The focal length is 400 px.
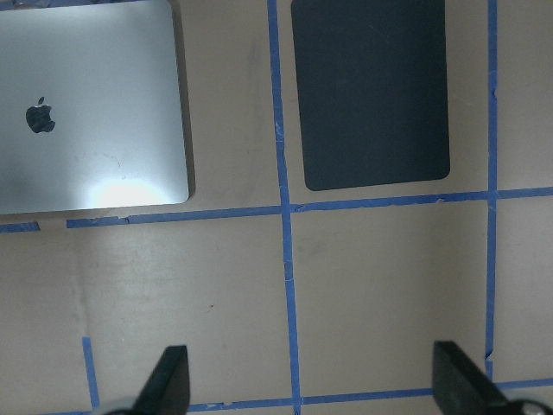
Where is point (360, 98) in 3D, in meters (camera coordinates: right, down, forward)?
(0.090, -0.119, 0.438)

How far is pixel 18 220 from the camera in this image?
455 millimetres

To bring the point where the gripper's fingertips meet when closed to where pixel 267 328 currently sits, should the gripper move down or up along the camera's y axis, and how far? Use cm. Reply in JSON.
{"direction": "down", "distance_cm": 8.6}

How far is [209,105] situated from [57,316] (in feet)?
1.000

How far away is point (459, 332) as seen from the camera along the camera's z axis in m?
0.485

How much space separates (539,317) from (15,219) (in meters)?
0.627

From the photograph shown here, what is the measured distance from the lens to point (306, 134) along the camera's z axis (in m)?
0.444

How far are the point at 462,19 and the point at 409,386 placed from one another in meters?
0.430

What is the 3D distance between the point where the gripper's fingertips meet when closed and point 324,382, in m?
0.370

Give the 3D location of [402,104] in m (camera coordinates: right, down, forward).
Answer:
(0.136, -0.113, 0.440)

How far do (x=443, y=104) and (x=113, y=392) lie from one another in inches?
20.26

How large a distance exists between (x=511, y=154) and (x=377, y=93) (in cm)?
16.8

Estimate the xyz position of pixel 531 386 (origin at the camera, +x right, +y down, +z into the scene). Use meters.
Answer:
(0.317, 0.223, 0.498)

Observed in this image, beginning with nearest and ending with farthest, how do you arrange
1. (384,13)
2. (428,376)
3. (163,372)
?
(163,372) → (384,13) → (428,376)

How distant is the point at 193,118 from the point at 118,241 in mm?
164

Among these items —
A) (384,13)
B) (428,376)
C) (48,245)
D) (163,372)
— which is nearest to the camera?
(163,372)

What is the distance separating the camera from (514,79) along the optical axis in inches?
17.34

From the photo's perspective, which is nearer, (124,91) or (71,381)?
(124,91)

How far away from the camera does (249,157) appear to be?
1.471ft

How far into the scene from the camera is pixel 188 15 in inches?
16.72

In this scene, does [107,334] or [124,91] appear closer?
[124,91]

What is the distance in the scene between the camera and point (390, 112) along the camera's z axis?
44.2 centimetres

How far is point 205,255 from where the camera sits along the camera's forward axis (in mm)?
465

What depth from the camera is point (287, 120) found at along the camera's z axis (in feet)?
1.451

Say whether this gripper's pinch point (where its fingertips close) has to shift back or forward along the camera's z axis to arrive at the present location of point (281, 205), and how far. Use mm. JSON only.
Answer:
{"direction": "forward", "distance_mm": 297}

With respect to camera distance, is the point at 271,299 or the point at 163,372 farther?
the point at 271,299

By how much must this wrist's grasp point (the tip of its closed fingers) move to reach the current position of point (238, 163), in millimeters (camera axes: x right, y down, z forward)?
(-57, -106, 289)
